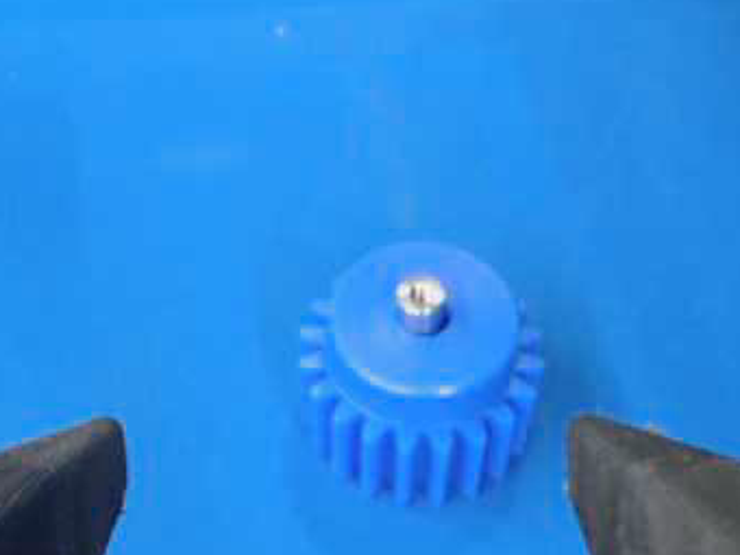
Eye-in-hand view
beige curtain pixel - not in view
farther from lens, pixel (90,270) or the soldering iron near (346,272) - can't see any soldering iron
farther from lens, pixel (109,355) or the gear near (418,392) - pixel (109,355)
